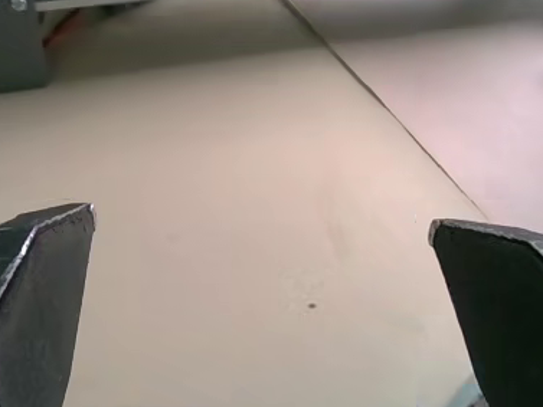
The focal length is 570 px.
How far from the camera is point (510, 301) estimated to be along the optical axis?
8.2cm

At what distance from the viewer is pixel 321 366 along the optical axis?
0.757ft

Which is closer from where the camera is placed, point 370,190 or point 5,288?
point 5,288

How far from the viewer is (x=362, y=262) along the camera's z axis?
0.274m

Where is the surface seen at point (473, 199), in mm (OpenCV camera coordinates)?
(110, -3, 320)

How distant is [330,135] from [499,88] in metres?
0.145

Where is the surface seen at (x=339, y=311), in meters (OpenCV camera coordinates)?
(0.029, 0.047, 0.251)

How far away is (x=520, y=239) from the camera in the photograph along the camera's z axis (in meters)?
0.081

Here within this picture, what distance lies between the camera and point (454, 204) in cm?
31.5

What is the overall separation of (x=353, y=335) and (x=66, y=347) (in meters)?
0.176

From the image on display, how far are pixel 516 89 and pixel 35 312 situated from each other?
1.322 feet

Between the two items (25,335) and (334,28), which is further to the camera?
(334,28)

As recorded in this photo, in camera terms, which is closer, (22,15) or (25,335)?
(25,335)

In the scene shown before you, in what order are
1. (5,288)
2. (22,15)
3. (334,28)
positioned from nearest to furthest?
(5,288) < (22,15) < (334,28)

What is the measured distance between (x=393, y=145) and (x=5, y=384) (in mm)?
307

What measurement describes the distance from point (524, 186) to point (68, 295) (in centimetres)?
30.5

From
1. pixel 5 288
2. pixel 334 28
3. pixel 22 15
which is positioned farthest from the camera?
pixel 334 28

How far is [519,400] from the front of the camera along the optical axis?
80 mm

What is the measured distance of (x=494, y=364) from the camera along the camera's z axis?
8.7cm

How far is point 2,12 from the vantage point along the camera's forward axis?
27.1 cm

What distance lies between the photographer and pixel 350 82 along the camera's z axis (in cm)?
38.0

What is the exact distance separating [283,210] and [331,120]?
0.086 m

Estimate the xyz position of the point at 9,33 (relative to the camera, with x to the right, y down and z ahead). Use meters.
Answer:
(-0.133, -0.087, 0.279)
